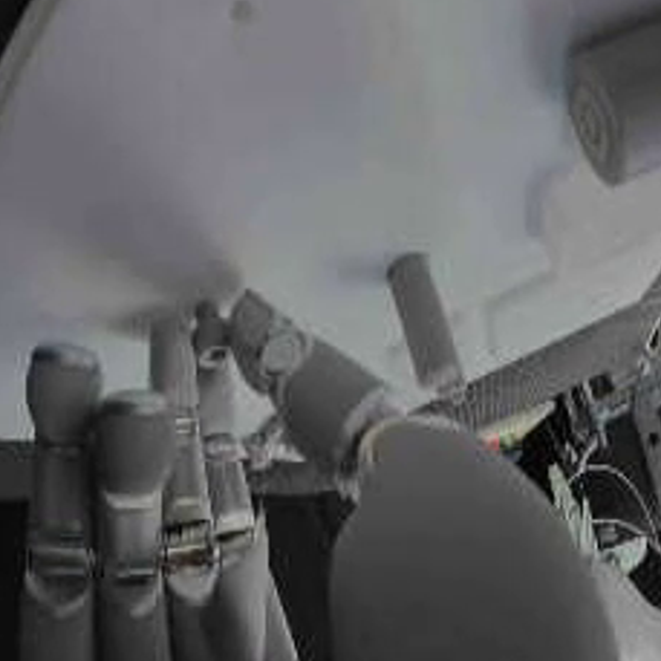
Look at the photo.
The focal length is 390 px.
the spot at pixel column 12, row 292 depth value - 3.9 in
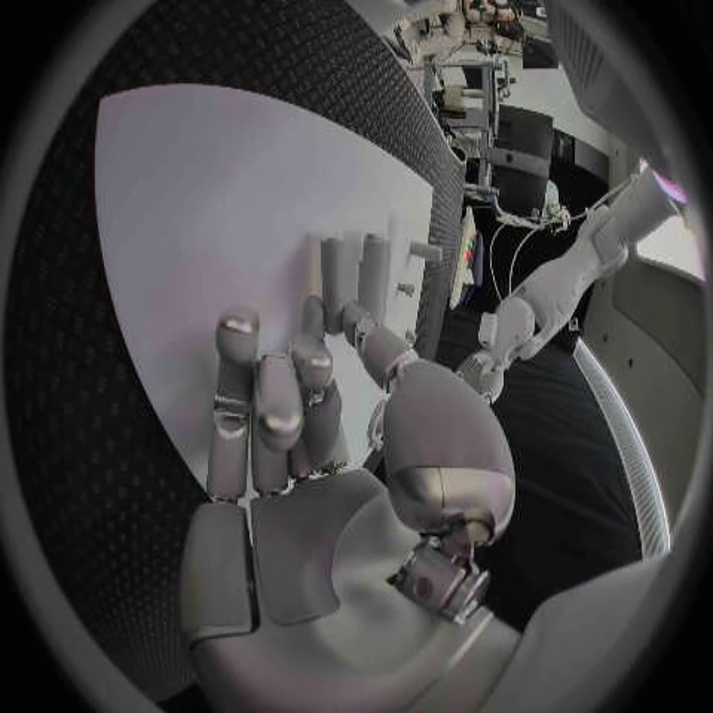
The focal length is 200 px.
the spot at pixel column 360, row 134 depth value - 4.9 in
